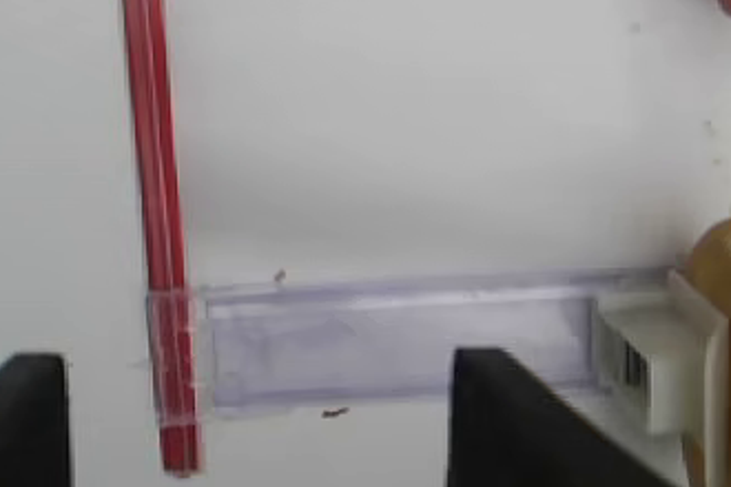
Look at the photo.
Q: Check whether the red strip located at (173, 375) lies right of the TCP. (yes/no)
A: no
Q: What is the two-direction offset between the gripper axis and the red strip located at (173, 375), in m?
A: 0.022 m to the left and 0.092 m down
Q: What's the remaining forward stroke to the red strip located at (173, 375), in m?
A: about 0.160 m
